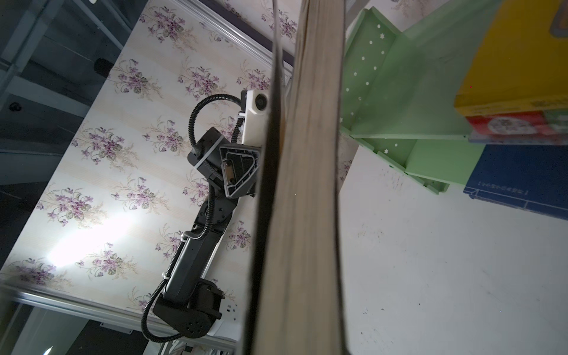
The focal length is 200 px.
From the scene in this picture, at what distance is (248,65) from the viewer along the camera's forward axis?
79.7cm

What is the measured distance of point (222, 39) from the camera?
2.502ft

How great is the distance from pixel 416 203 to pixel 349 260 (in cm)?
26.1

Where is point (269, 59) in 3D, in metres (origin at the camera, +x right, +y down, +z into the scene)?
(-0.065, -0.438, 0.801)

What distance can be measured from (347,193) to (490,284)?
487mm

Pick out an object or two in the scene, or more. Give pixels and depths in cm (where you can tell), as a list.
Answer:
- red-and-green book [510,124]: 12.9 cm
- navy book [523,180]

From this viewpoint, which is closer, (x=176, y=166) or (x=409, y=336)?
(x=409, y=336)

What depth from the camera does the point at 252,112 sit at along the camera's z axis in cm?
29.8

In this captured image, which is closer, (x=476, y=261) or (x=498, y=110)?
(x=498, y=110)

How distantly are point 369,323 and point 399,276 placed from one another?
497 mm

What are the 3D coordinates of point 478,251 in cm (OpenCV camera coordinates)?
(34.7, 12.6, 35.8)

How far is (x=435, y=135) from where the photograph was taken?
211 millimetres

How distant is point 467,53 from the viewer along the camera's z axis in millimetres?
215

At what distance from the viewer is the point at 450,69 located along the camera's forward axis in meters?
0.227

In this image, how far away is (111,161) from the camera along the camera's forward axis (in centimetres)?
68.9

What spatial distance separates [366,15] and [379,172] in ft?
1.465

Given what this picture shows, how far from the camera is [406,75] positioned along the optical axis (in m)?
0.300

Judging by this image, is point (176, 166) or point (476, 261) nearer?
point (476, 261)
